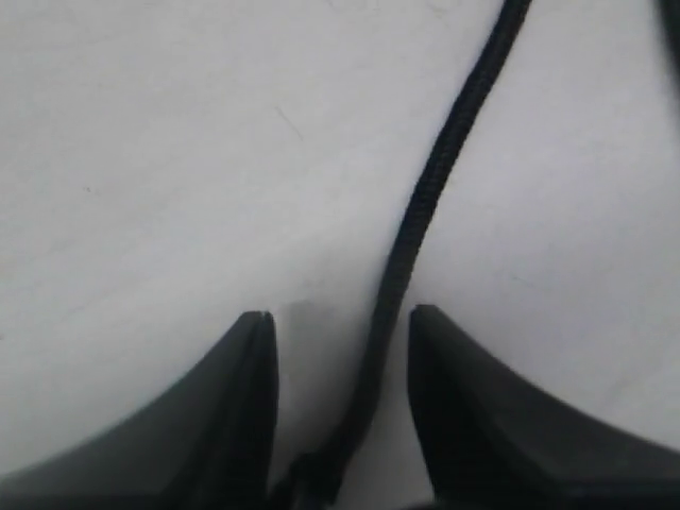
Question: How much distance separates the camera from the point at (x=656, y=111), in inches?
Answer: 5.5 in.

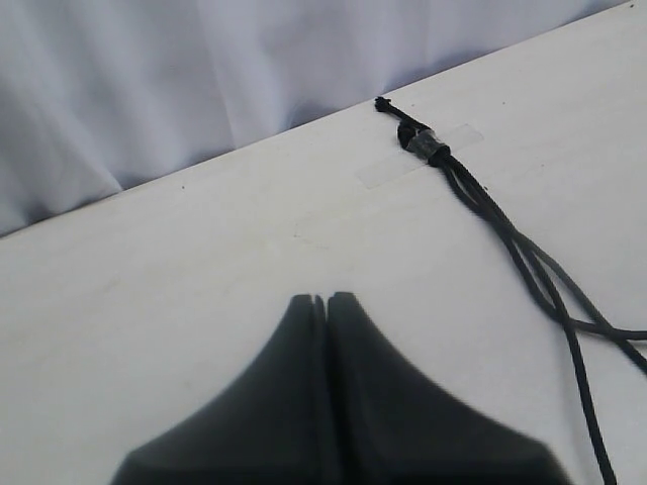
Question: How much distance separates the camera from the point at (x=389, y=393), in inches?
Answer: 2.9 in.

